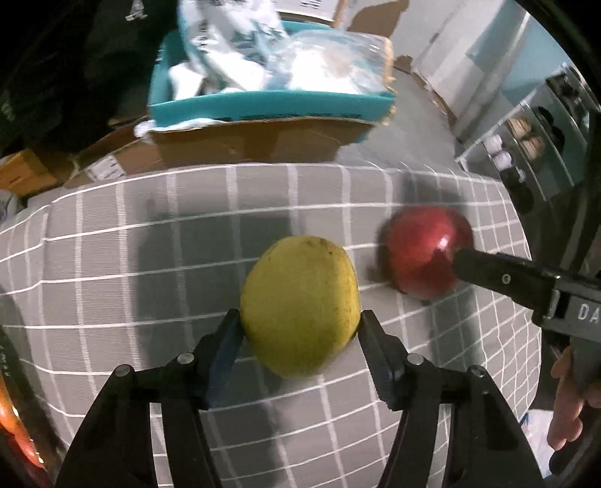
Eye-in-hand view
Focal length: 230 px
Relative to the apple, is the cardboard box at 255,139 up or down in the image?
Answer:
up
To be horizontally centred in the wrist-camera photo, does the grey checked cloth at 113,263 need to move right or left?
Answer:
right
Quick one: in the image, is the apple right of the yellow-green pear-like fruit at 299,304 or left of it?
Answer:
right
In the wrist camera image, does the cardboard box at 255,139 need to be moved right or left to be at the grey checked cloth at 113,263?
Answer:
left
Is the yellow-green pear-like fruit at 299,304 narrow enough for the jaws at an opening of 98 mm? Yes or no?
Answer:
yes
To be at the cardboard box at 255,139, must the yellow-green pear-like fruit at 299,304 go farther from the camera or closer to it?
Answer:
farther
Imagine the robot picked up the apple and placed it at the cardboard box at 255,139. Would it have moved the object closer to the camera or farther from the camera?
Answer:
farther
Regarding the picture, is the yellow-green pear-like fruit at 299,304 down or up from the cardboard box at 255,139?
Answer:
down
